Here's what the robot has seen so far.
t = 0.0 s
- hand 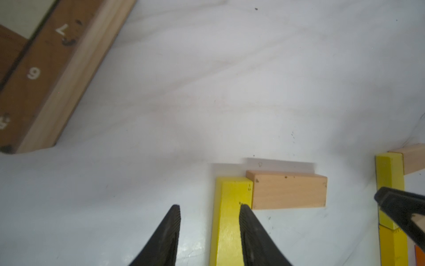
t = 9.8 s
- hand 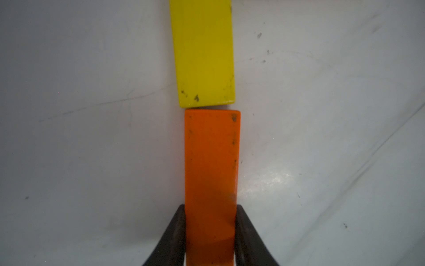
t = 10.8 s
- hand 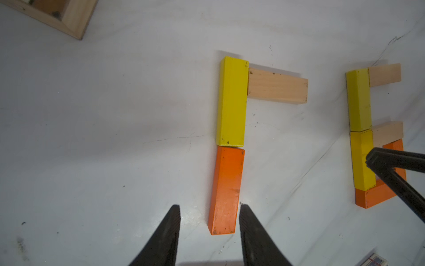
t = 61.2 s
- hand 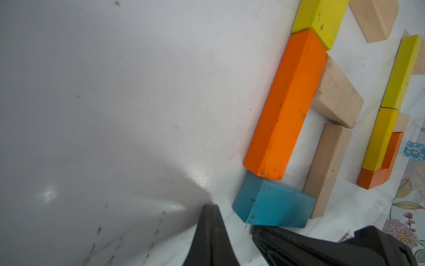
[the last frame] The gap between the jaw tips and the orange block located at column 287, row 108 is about 0.08 metres.
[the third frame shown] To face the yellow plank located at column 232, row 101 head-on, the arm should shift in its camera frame up.
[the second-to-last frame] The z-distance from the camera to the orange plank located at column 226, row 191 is 0.16 metres.
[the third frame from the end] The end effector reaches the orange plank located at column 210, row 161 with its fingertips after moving 0.00 metres to the left, 0.04 metres up and 0.00 metres back.
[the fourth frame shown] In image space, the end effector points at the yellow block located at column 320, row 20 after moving up.
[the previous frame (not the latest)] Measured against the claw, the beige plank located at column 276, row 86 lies right.
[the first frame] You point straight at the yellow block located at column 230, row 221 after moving 0.02 metres to the right and 0.03 metres down.
